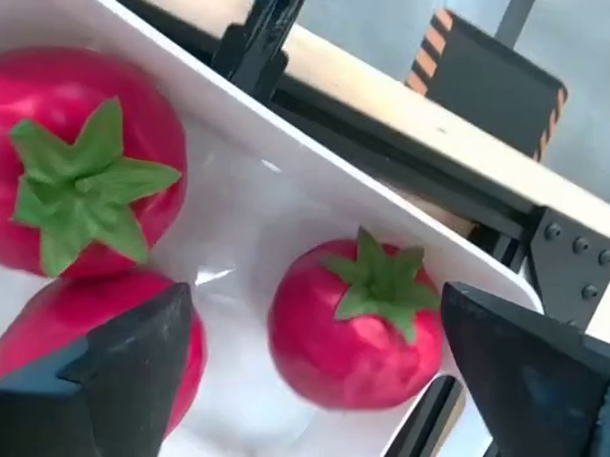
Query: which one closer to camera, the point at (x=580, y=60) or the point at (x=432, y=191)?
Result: point at (x=432, y=191)
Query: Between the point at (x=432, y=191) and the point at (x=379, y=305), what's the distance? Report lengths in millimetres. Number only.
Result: 69
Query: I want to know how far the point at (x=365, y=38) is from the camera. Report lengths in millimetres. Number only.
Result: 1026
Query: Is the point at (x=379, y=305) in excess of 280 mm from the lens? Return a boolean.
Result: False
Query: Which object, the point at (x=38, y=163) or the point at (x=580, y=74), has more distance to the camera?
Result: point at (x=580, y=74)
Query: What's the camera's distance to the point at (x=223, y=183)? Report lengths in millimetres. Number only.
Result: 169
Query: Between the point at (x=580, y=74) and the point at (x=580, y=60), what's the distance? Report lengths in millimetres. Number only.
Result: 40
